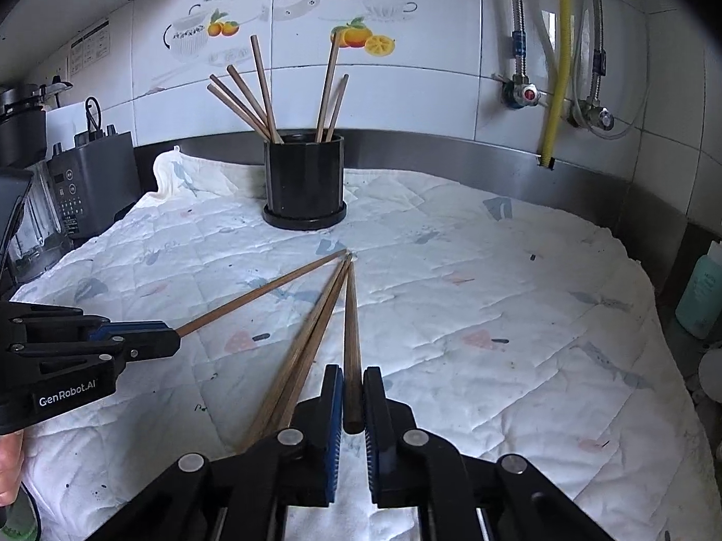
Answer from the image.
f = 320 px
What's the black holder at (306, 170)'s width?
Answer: ~3.9 in
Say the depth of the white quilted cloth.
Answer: ~9.7 in
